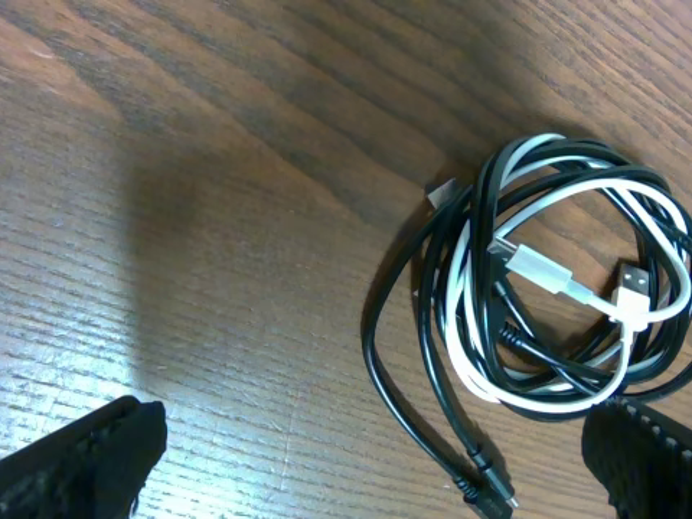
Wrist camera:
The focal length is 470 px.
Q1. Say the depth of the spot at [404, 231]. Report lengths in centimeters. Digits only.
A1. 16.3

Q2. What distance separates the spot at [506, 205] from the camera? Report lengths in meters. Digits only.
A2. 0.155

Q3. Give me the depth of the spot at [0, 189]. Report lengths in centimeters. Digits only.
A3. 13.4

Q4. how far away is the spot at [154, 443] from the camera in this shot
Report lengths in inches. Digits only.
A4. 4.0

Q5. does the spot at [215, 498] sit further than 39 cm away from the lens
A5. no

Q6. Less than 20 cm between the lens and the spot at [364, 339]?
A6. yes

